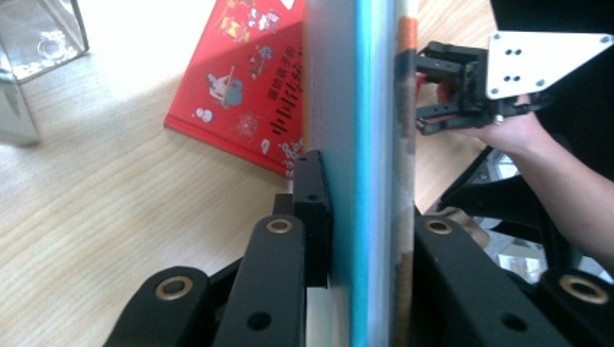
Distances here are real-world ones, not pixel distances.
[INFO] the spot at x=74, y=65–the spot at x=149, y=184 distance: 10 centimeters
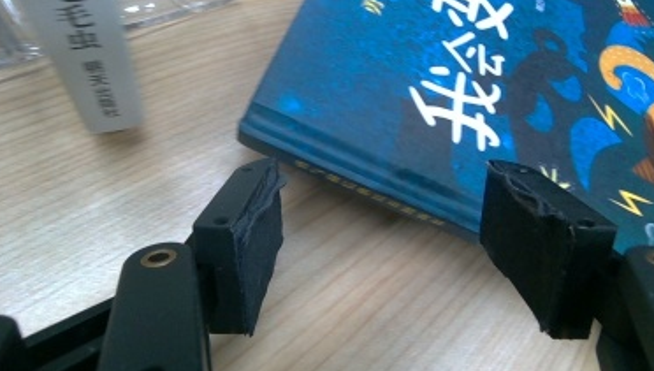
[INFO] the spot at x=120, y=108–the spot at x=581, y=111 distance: 16 centimeters
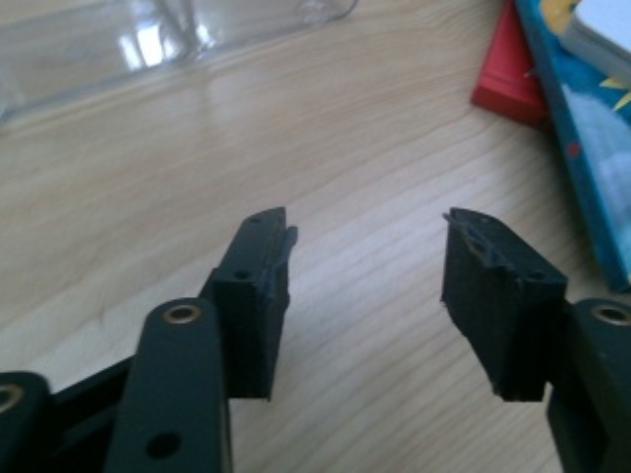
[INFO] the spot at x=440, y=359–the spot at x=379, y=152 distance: 8 centimeters
